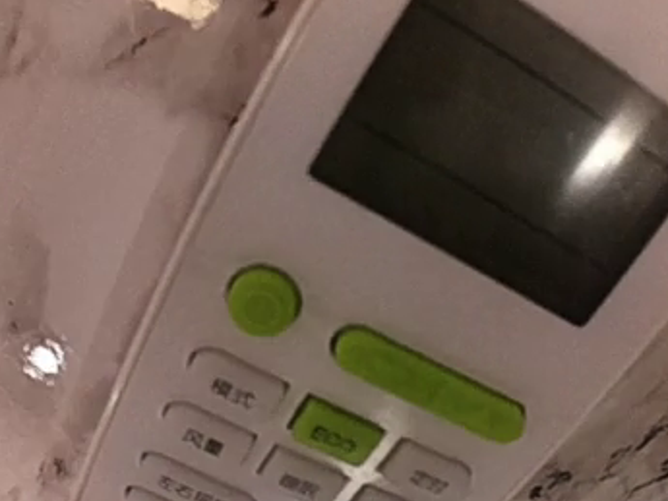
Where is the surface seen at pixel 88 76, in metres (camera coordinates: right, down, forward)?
(-0.033, -0.023, 0.082)

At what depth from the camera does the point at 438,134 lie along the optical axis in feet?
0.221

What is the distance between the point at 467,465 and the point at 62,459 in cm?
7.2

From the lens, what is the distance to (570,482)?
10.5 cm

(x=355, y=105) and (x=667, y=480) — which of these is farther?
(x=667, y=480)

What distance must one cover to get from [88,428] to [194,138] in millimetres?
55

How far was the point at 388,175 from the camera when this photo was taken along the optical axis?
69 mm

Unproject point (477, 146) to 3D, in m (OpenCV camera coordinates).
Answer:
(0.015, -0.011, 0.067)

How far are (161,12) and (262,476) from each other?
0.062m

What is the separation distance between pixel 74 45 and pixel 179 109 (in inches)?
0.67

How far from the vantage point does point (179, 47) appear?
3.15 inches

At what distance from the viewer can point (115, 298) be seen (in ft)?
0.313

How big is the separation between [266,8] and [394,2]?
0.070ft

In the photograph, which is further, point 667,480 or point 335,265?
point 667,480

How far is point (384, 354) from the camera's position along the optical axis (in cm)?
7.7

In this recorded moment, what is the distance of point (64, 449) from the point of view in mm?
109

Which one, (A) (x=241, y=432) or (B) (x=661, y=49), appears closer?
(B) (x=661, y=49)

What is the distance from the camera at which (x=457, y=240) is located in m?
0.072

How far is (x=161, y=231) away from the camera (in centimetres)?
9.0

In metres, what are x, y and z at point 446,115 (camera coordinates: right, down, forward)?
(0.011, -0.014, 0.066)
